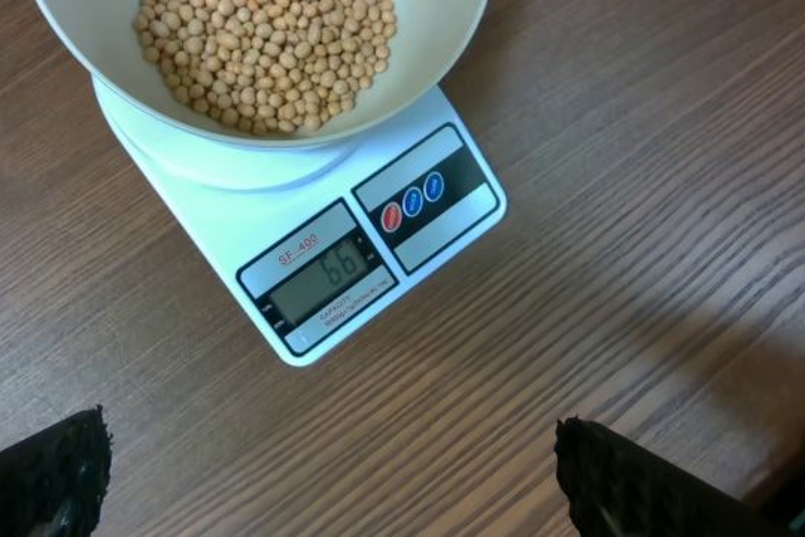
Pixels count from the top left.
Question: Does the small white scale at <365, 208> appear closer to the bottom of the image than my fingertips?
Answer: no

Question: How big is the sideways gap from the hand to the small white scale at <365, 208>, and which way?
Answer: 0.011 m right

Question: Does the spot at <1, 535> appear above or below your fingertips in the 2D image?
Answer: below

